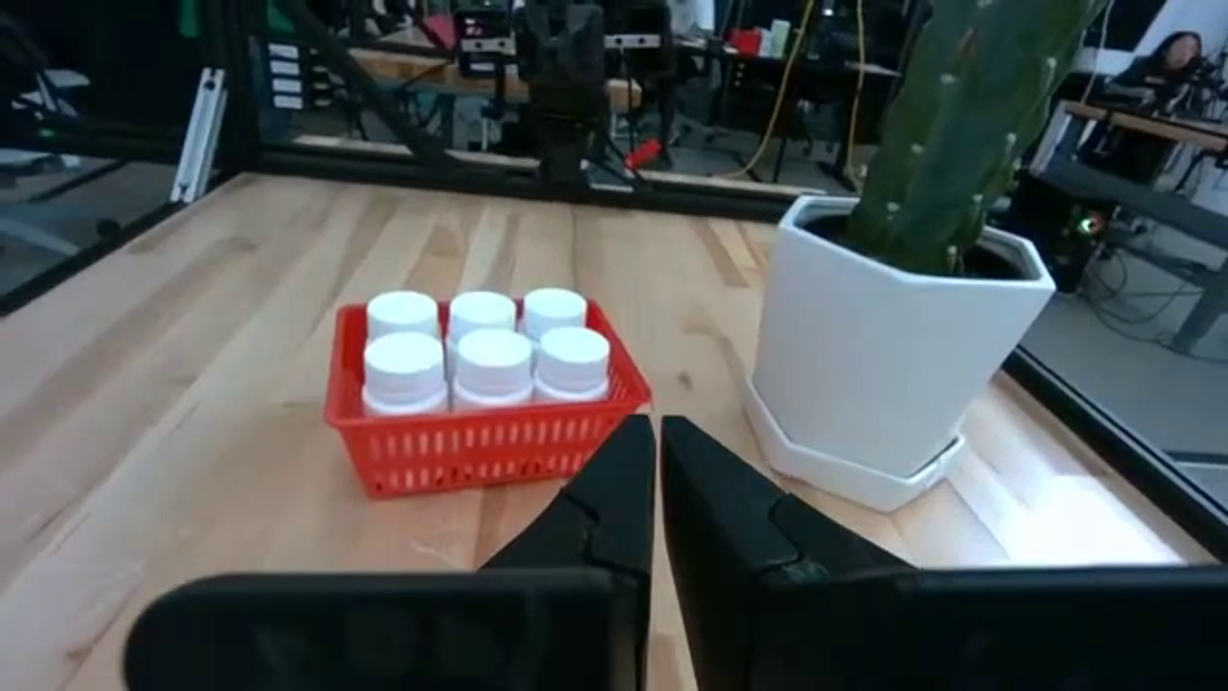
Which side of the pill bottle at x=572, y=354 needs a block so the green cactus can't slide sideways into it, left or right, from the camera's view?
right
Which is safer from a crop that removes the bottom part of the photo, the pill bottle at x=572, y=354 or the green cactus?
the green cactus
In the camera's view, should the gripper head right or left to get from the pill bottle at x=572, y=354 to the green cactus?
right
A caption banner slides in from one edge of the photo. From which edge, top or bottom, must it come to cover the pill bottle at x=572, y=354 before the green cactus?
bottom
